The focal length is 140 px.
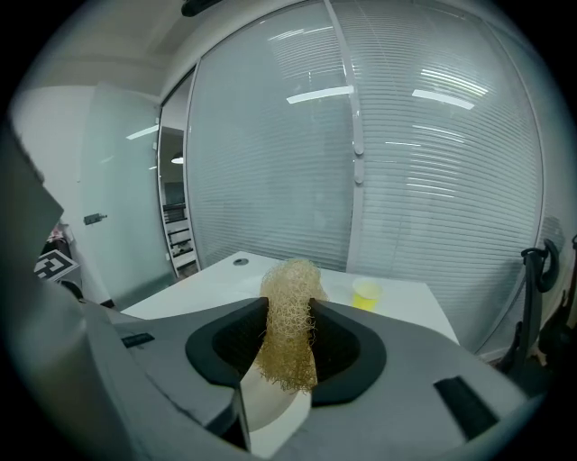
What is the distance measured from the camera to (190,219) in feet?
2.979

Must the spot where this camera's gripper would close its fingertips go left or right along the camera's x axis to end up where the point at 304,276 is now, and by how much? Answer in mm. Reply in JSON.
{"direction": "right", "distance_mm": 20}

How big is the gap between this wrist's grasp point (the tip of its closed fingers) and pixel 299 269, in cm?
2.5

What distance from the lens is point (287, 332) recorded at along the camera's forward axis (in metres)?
0.091

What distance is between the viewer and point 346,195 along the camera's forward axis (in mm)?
451

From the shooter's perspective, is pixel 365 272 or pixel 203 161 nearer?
pixel 365 272

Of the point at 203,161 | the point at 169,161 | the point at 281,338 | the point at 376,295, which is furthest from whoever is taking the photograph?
the point at 169,161

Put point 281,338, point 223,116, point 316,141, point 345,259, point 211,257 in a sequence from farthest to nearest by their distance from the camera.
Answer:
point 211,257 > point 223,116 > point 345,259 > point 316,141 > point 281,338

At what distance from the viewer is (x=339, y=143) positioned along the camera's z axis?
0.417m

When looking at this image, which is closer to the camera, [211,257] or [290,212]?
[290,212]

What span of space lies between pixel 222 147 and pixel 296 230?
0.605 m

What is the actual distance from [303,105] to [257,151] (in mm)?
273

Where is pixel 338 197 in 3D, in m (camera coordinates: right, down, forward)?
(0.176, -0.111, 0.465)

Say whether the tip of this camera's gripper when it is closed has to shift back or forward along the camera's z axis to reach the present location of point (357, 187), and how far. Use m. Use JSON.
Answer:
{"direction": "forward", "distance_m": 0.313}

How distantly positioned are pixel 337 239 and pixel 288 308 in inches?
17.37

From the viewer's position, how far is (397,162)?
0.353 m

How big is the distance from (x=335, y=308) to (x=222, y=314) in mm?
75

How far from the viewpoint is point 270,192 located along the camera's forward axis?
0.571 m

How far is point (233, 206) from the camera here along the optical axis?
0.684m

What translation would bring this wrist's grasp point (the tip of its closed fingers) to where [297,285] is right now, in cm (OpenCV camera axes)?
(1.4, -0.6, 0.0)

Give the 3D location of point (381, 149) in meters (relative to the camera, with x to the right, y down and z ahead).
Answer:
(0.307, -0.261, 0.364)

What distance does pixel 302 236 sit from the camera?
21.93 inches

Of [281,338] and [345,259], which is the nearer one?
[281,338]

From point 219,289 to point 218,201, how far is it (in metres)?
0.534

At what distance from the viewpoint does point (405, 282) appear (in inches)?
14.03

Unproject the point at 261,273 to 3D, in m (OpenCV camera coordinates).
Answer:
(-0.096, 0.158, 0.461)

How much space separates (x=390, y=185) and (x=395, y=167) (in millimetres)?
63
